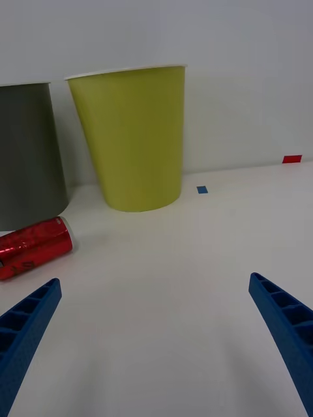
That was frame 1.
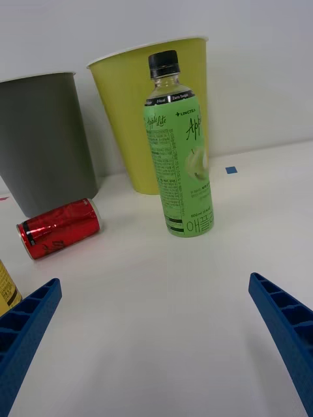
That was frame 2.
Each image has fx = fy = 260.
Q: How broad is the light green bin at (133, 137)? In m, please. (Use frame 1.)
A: Maybe 0.167 m.
